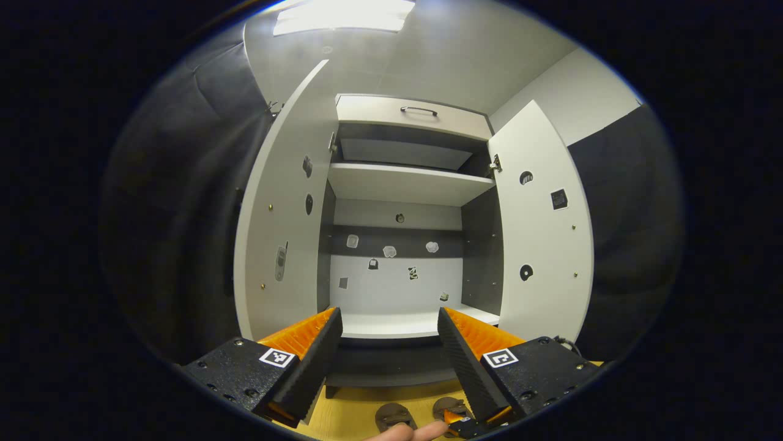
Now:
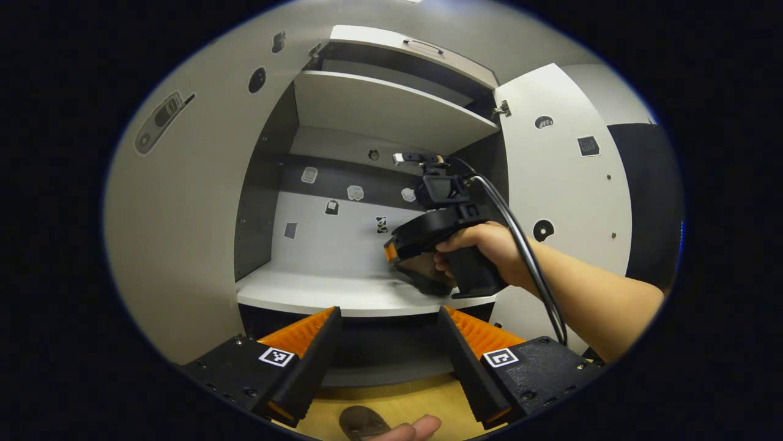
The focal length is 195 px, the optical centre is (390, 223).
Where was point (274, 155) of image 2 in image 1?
[324, 232]
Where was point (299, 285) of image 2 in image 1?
[355, 322]
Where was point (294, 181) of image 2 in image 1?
[341, 247]
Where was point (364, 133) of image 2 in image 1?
[389, 200]
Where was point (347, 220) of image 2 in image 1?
[386, 272]
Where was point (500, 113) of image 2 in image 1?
[494, 168]
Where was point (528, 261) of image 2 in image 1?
moved
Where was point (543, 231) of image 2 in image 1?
[526, 273]
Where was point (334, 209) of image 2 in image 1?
[375, 265]
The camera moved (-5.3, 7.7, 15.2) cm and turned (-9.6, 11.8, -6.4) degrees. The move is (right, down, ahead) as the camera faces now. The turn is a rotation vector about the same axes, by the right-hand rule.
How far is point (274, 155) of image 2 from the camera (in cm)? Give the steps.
Match in image 1: (324, 232)
Lens distortion: too large to triangulate
Depth by eye ≈ 32.9 cm
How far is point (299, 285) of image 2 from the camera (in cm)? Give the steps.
Match in image 1: (355, 322)
Lens distortion: too large to triangulate
Depth by eye ≈ 30.5 cm
